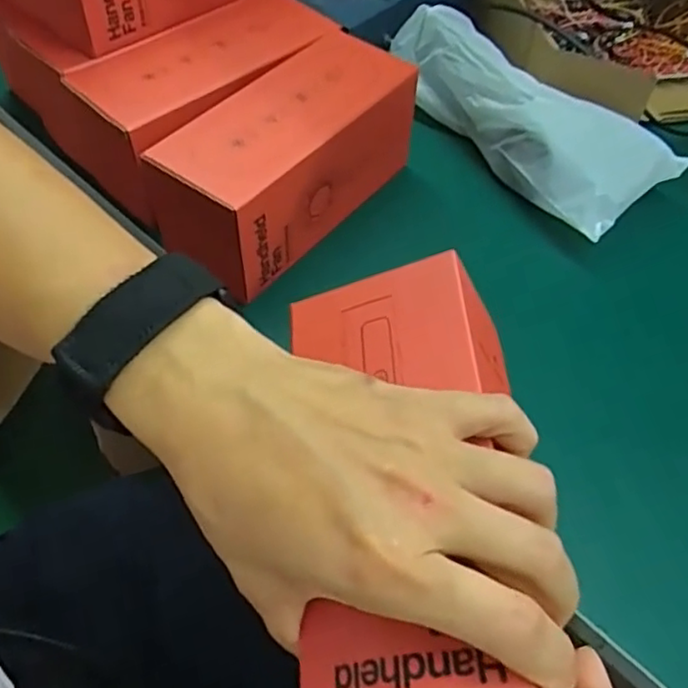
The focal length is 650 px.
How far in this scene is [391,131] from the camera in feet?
1.485

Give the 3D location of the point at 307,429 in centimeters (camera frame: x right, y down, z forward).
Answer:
(-1.2, 2.7, 20.6)

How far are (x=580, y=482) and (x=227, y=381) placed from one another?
27.7cm

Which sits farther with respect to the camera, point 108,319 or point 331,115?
point 331,115

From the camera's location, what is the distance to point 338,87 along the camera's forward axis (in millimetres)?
417

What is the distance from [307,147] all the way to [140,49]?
0.500 ft

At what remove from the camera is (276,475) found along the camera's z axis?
7.81 inches

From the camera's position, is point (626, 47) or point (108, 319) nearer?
point (108, 319)

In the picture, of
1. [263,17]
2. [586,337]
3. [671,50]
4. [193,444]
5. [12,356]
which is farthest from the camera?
[12,356]

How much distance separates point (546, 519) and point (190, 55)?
1.227 ft

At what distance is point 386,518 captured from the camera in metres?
0.193

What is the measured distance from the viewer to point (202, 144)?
0.379 metres

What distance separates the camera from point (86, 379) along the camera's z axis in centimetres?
20.3

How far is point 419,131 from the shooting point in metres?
0.517

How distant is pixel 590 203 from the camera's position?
1.389 ft

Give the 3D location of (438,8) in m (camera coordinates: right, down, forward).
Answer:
(0.072, -0.258, 0.493)

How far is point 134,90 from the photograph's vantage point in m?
0.412

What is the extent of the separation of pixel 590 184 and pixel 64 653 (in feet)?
1.393

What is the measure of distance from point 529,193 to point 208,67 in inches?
9.43

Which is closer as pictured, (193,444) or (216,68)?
(193,444)

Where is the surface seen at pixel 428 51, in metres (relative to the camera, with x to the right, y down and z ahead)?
(0.065, -0.228, 0.499)

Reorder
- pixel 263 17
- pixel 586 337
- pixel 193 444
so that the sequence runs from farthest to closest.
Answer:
pixel 263 17 > pixel 586 337 > pixel 193 444

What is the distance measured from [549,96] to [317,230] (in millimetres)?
189
